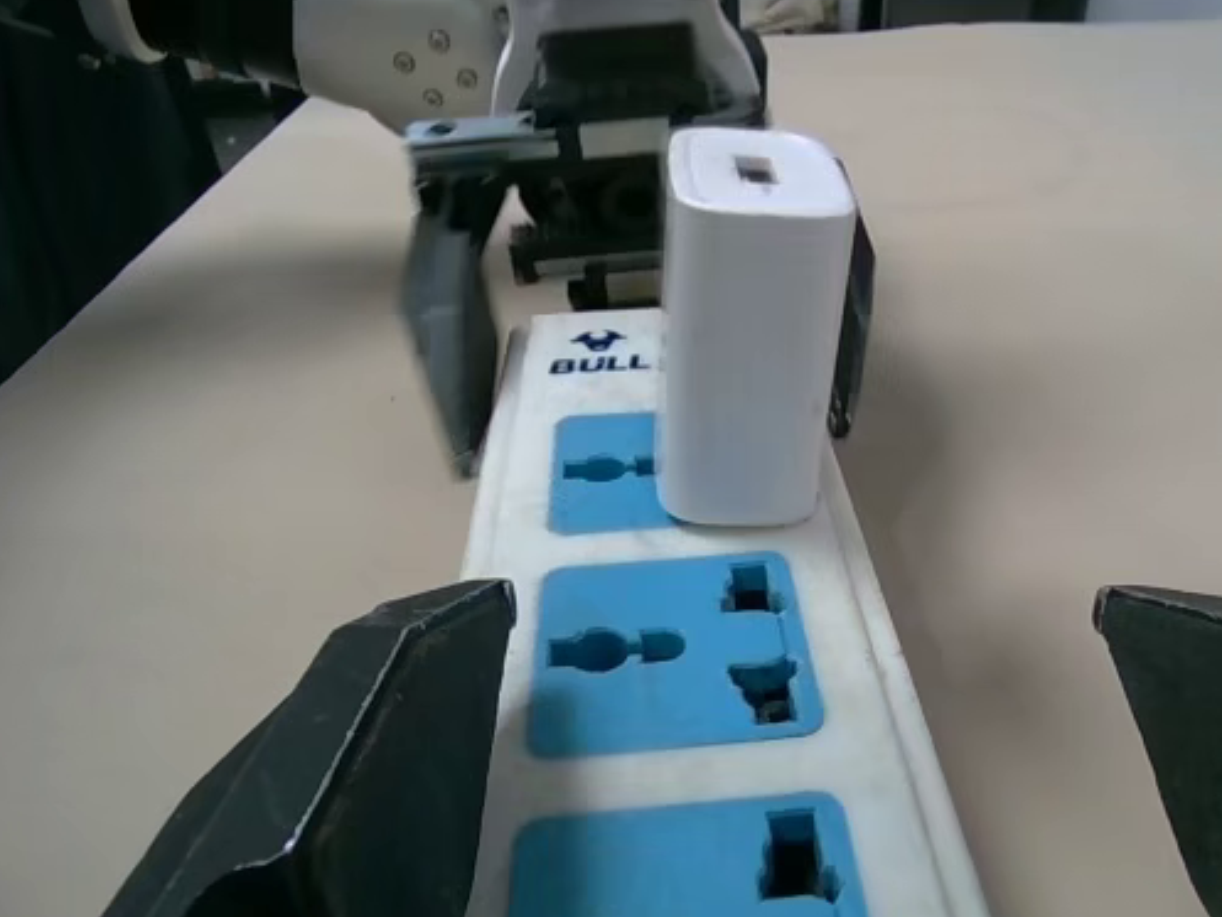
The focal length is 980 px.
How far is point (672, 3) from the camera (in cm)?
19.8
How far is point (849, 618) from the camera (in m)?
0.12
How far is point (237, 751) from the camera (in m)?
0.07
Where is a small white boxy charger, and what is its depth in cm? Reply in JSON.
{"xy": [758, 227], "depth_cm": 12.1}
